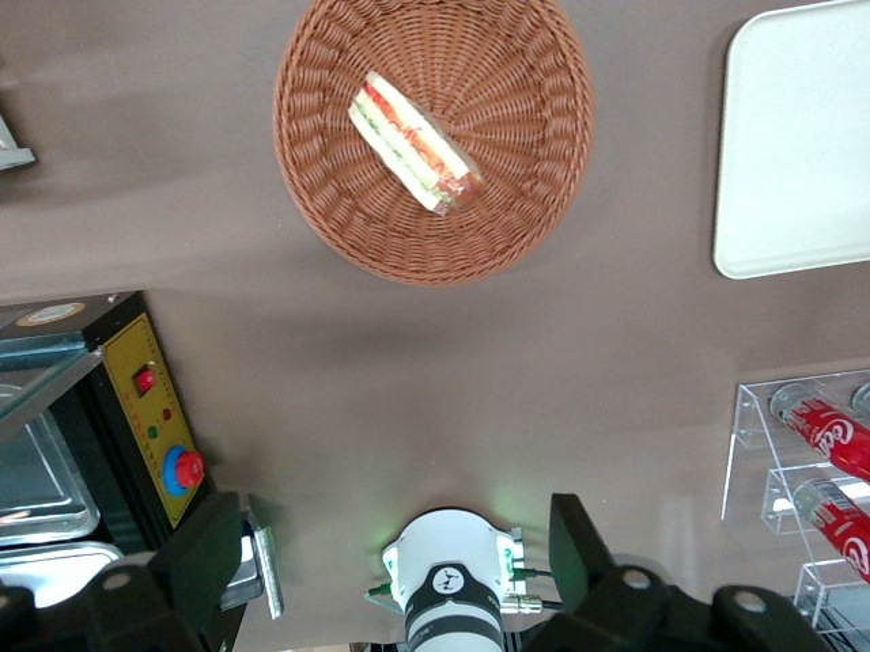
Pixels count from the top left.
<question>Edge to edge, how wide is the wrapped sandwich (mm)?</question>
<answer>Approximately 54 mm</answer>
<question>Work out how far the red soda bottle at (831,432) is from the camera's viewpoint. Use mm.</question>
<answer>Approximately 580 mm</answer>
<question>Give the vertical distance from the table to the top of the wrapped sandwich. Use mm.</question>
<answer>Approximately 129 mm</answer>
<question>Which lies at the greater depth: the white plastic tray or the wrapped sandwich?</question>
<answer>The white plastic tray</answer>
